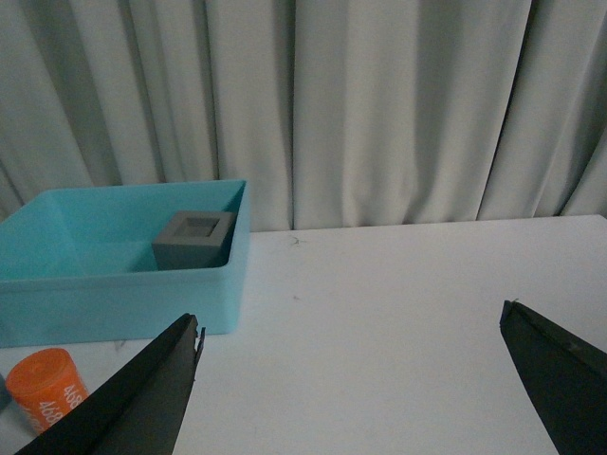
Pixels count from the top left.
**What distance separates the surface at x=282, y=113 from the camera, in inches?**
21.3 inches or so.

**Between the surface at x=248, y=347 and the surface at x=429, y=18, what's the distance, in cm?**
Roughly 47.0 centimeters.

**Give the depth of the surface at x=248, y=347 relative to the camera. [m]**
0.435 meters.

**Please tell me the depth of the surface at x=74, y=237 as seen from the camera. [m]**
0.613 meters, roughly.

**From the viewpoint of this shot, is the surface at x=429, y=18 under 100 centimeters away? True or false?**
true

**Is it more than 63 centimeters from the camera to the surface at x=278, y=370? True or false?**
false

